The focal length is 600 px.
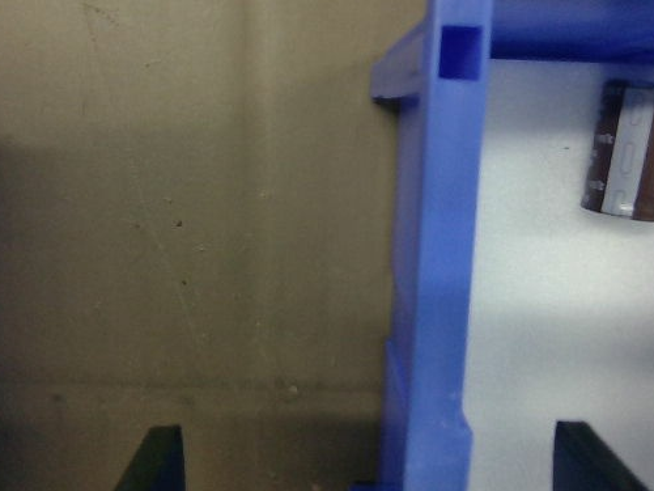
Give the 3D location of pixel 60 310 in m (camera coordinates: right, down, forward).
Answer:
(-0.118, 0.029, 0.268)

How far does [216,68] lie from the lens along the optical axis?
0.811 ft

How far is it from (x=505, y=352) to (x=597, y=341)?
1.61 inches

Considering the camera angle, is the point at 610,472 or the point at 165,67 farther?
the point at 165,67

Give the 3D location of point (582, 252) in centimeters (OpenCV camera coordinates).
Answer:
(11.0, 0.3, 26.2)

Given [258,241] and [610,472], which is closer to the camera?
[610,472]

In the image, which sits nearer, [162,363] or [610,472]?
[610,472]

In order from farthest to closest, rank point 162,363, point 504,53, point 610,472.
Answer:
point 162,363, point 504,53, point 610,472

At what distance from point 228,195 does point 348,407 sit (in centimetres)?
11.1

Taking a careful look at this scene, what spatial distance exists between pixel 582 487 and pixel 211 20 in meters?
0.21

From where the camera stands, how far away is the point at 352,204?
0.26m

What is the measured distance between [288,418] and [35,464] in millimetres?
120

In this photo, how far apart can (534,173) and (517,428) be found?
0.12 m

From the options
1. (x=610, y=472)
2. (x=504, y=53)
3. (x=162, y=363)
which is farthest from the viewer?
(x=162, y=363)

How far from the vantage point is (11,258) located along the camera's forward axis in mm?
263

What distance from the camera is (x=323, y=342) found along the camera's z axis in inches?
10.74

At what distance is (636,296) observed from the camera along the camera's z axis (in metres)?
0.27

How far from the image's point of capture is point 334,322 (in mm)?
271

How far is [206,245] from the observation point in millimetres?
263

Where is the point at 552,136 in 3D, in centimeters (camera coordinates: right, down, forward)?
(9.4, -4.5, 25.1)

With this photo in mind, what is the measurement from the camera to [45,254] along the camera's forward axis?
263mm

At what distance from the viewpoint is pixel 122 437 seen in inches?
11.09

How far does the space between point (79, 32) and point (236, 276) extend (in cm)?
12.0
